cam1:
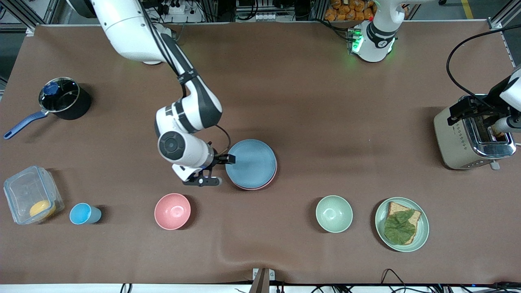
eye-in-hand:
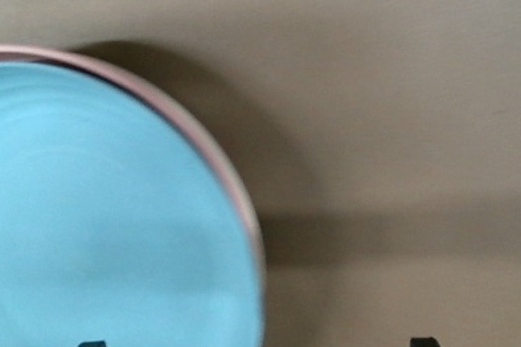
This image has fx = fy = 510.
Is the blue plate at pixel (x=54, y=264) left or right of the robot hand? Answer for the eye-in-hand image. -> left
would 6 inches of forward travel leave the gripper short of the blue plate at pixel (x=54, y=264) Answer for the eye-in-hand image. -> no
